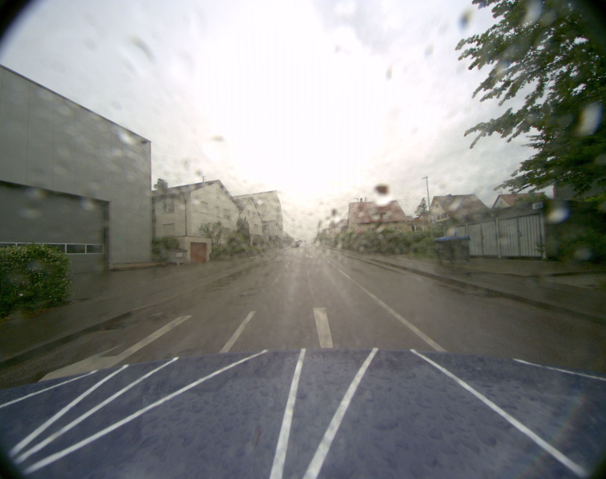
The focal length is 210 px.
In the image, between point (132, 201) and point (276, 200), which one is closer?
point (132, 201)

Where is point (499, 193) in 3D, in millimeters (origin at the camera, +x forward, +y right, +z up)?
(7543, 6908, 1727)

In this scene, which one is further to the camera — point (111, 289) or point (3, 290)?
point (111, 289)

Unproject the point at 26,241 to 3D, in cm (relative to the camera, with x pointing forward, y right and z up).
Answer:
(1168, -1522, 3)

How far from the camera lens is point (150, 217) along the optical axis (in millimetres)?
18110

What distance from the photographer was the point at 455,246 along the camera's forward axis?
31.7ft

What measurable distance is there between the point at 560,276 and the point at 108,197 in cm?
2397

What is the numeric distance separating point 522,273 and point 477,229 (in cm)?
401

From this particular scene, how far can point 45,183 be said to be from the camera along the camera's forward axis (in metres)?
12.2

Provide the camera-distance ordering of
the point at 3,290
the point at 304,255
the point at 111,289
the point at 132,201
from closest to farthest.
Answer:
1. the point at 3,290
2. the point at 111,289
3. the point at 132,201
4. the point at 304,255

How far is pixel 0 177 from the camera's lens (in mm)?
10689

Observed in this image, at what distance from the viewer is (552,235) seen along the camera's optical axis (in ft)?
26.1

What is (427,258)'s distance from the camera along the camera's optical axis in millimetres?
14093

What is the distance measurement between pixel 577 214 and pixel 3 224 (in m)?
25.9

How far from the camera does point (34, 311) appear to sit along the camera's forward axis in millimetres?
5083

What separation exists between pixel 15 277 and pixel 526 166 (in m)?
13.4

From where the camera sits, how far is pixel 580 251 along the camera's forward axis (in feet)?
22.9

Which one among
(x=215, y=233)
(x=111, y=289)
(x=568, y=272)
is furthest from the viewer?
(x=215, y=233)

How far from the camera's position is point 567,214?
7983 mm

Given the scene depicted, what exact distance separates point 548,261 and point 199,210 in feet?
95.1

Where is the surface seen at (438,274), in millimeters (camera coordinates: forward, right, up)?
(8605, 5452, -1338)

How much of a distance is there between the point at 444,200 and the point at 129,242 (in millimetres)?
54333

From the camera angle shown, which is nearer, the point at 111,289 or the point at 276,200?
the point at 111,289
